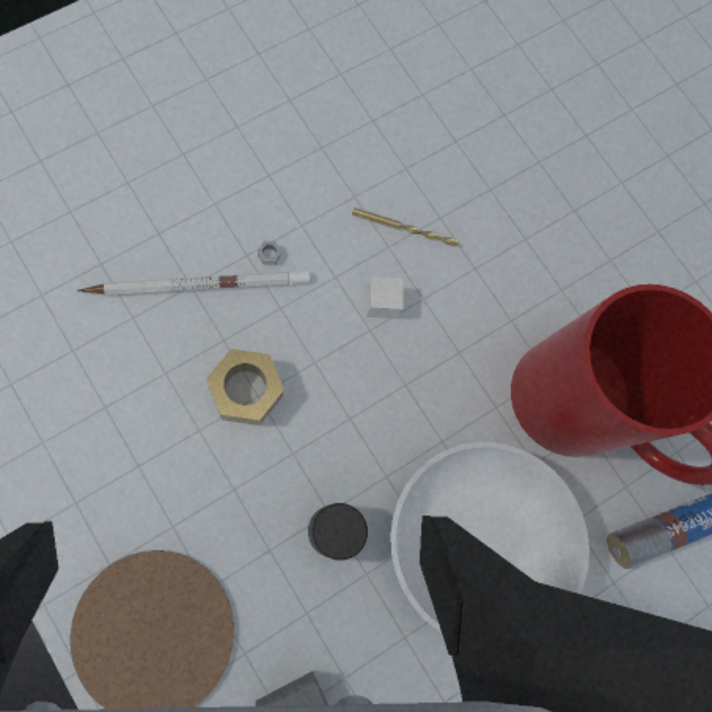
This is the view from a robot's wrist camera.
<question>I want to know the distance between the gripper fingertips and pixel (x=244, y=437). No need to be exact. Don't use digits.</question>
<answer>twenty-six centimetres</answer>
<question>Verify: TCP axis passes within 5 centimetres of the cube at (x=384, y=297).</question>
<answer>no</answer>
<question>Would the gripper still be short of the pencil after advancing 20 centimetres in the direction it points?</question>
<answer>yes</answer>
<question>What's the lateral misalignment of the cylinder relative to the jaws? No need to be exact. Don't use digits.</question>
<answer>four centimetres right</answer>
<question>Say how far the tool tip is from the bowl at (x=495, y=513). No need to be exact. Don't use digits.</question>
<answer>twenty-nine centimetres</answer>
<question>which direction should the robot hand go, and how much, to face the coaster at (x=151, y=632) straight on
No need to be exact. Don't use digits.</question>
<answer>six centimetres left; eighteen centimetres down</answer>
